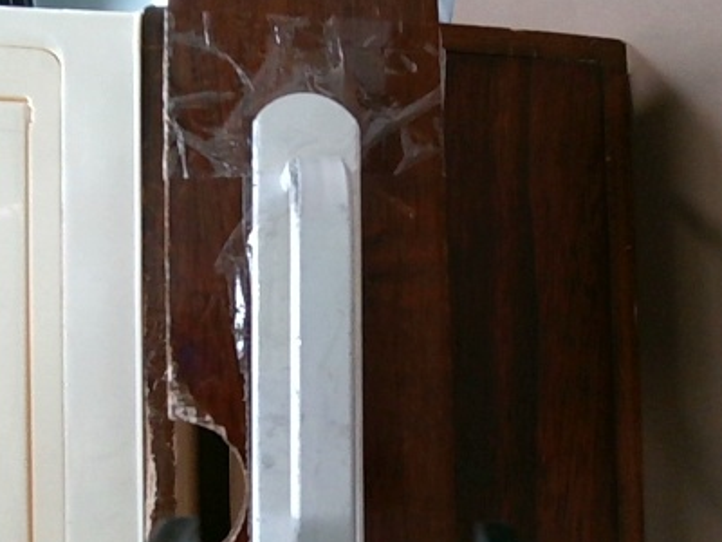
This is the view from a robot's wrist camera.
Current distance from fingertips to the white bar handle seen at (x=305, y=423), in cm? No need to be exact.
2 cm
